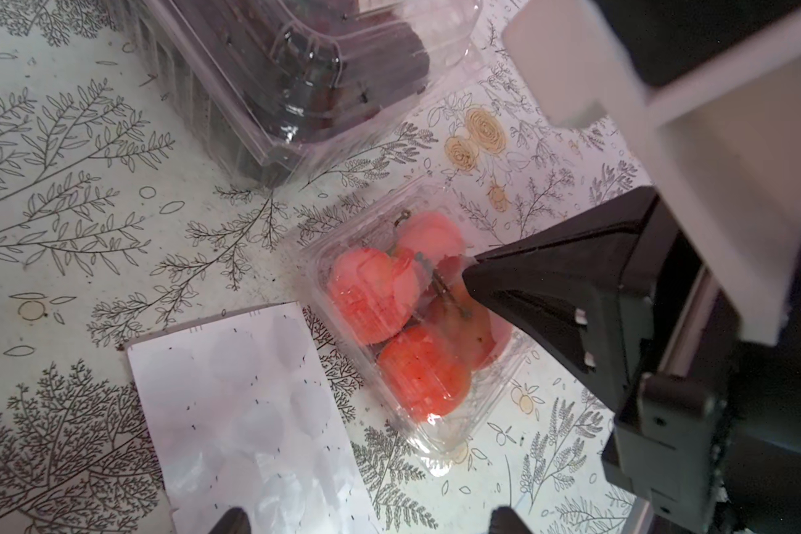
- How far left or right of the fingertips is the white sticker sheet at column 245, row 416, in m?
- 0.052 m to the left.
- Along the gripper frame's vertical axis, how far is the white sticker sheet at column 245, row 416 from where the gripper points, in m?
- 0.031 m down.
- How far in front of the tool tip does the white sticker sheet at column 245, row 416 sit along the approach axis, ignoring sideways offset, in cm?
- Around 6.5 cm.
